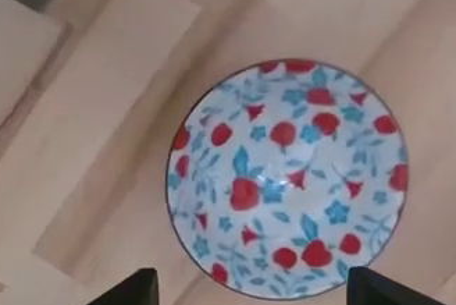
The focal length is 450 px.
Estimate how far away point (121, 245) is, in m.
0.28
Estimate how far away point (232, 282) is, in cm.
23.2
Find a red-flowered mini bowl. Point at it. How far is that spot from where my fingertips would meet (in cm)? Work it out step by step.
Where the fingertips would meet: at (257, 292), depth ~ 11.0 cm
Red-flowered mini bowl: at (289, 178), depth ~ 26.5 cm
Ahead = object depth - fingertip depth = 26.5 - 11.0 = 15.5 cm
Right of the fingertips ~ 3.3 cm
Down from the fingertips ~ -3.9 cm
Total distance = sqrt(ahead**2 + right**2 + down**2) = sqrt(15.5**2 + 3.3**2 + (-3.9)**2) = 16.3 cm
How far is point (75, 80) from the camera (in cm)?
25.4
